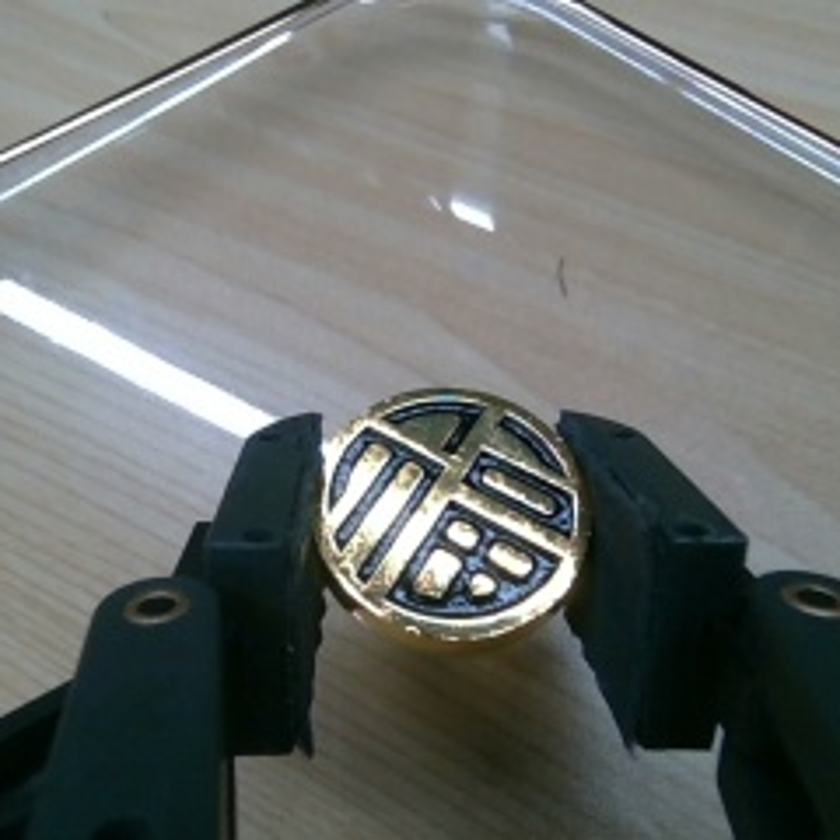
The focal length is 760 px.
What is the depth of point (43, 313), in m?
0.157
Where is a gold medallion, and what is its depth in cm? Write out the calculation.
Position in the image: (453, 516)
Edges: (323, 503), (587, 537)
Size in pixels = √((587 − 323)² + (537 − 503)²) = 266 px
Physical size ≈ 2.9 cm
Depth = focal length × physical size ÷ size in pixels = 760 × 2.9 ÷ 266 = 8.3 cm
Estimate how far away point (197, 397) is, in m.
0.144
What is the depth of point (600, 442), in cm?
8.9
